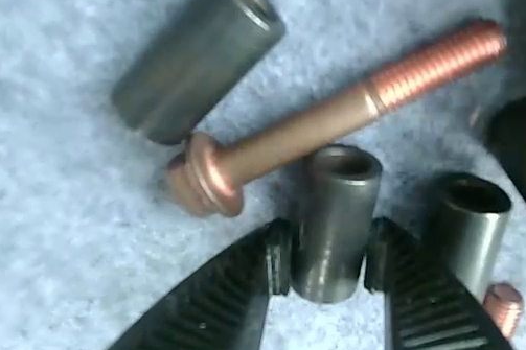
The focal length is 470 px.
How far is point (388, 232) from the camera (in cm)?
11.0
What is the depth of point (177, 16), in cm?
8.5
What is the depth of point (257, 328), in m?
0.100
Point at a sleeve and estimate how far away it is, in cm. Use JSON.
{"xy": [338, 196], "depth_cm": 9.6}
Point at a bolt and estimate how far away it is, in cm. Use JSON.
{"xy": [325, 129], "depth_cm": 9.7}
